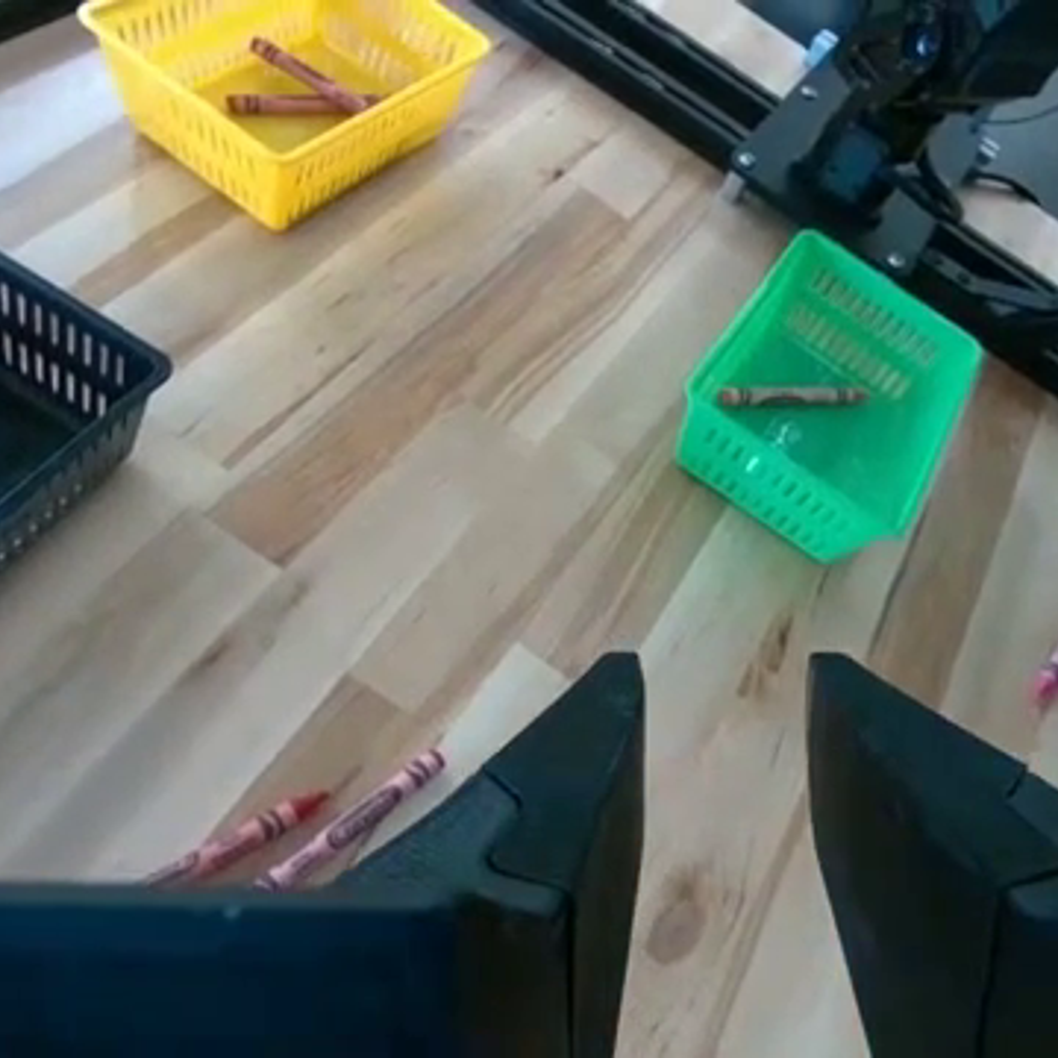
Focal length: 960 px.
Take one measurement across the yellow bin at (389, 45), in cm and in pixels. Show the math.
Real size ≈ 15.2 cm
Edges: (127, 114), (454, 114)
Size in pixels = 454 - 127 = 327 px
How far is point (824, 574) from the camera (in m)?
0.46
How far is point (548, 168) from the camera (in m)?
0.54
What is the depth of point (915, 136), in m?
0.54
